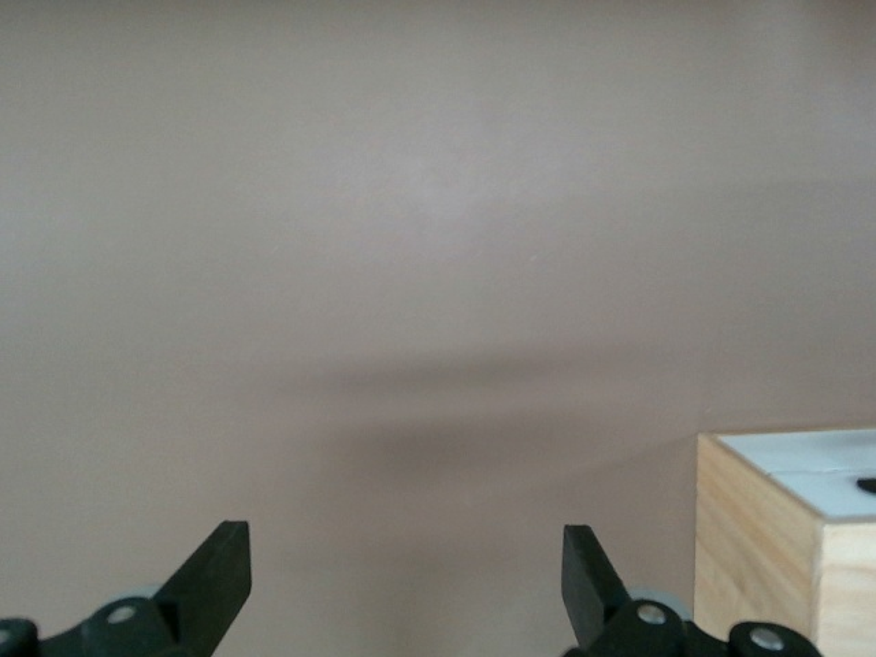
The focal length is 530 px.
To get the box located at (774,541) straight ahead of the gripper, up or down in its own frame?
Shift down.
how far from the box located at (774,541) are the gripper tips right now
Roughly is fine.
428 mm in a straight line.
